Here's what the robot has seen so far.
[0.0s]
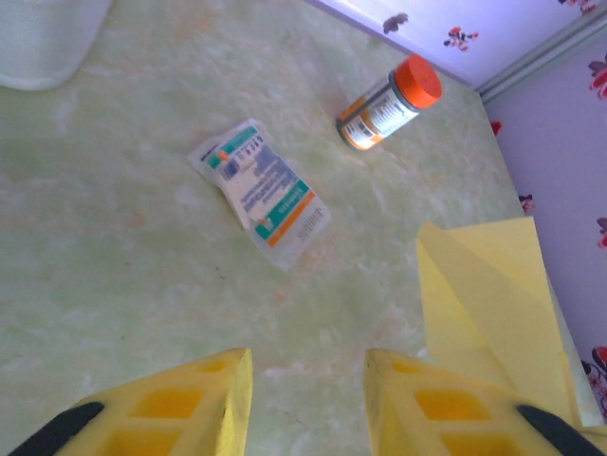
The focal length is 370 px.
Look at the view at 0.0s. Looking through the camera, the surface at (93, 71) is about 281 millimetres away.
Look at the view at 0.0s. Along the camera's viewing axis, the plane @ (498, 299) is 262 millimetres out.
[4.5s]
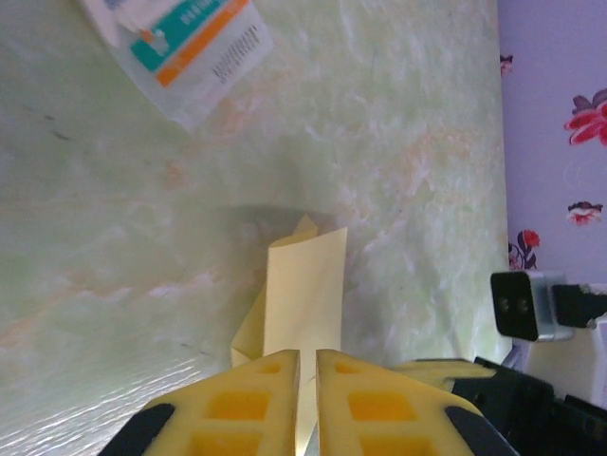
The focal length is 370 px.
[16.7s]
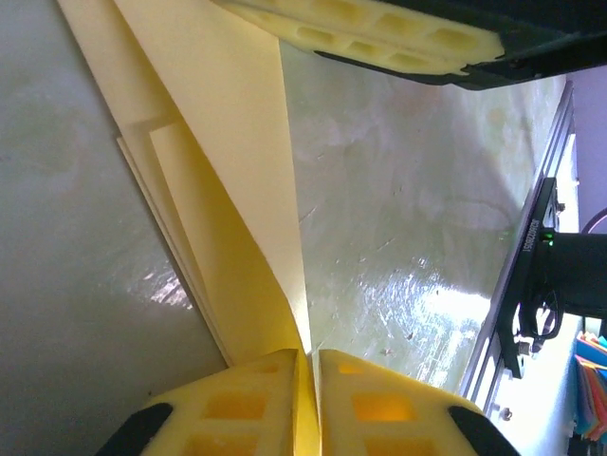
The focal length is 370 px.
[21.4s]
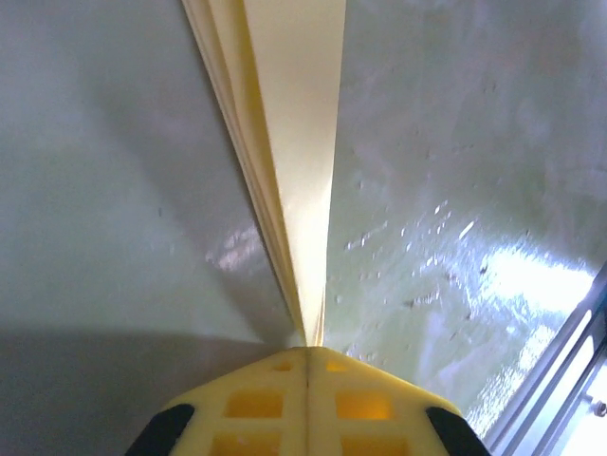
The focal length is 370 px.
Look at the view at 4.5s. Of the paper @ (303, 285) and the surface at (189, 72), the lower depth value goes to the surface at (189, 72).
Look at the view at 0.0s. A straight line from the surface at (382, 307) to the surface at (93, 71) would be 324 millimetres long.
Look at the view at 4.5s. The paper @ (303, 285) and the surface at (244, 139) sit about 96 millimetres from each other.
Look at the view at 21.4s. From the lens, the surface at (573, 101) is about 154 millimetres away.
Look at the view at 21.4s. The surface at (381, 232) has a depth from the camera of 103 millimetres.
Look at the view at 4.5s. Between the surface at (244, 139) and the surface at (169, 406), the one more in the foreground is the surface at (169, 406).
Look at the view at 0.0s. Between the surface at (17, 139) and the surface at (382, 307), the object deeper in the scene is the surface at (382, 307).
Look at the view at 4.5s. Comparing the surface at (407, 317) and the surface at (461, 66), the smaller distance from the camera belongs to the surface at (407, 317).
